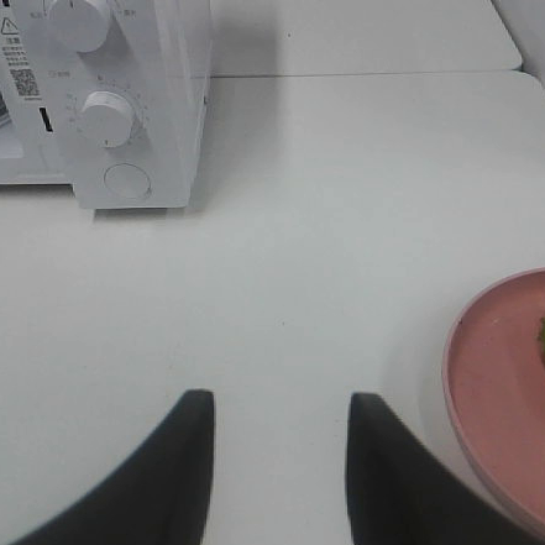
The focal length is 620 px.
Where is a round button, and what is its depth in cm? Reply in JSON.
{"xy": [126, 179], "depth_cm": 43.9}
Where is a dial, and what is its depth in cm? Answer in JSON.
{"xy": [79, 21], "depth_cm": 35.2}
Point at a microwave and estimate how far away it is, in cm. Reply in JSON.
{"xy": [82, 93], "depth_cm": 39.0}
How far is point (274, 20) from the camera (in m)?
0.708
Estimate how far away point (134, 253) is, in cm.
45.6
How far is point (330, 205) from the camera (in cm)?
48.7
